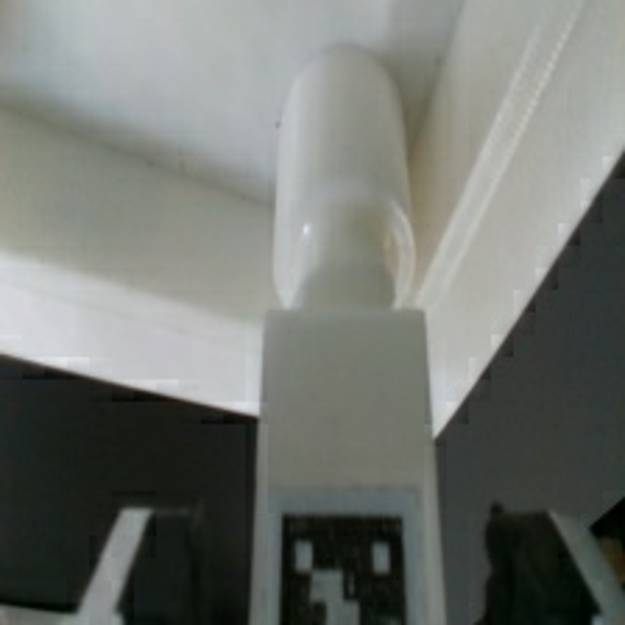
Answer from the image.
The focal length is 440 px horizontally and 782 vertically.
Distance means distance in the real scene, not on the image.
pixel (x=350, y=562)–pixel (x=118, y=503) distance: 0.198 m
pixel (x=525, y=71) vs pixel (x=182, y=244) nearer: Pixel (x=525, y=71)
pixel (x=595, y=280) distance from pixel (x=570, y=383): 0.038 m
